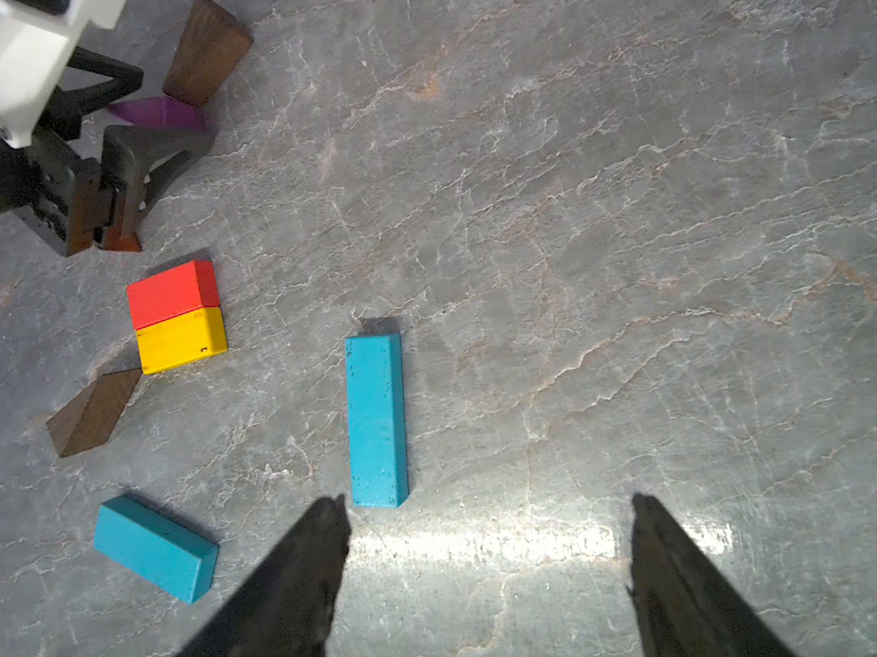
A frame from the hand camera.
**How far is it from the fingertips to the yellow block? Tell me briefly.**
About 27.7 centimetres from the yellow block.

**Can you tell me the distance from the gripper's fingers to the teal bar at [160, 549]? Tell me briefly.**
Looks like 31.4 centimetres.

